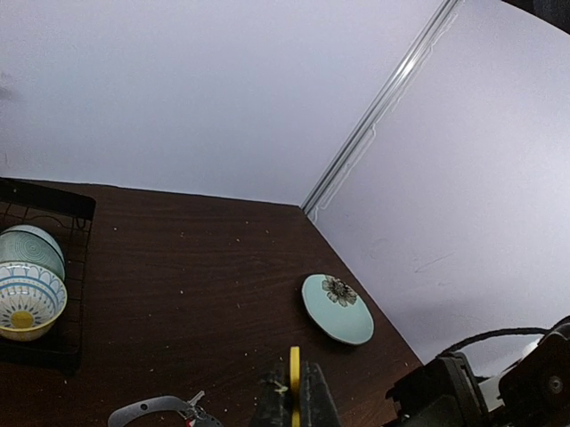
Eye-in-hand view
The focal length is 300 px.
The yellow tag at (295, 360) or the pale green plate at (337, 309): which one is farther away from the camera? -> pale green plate
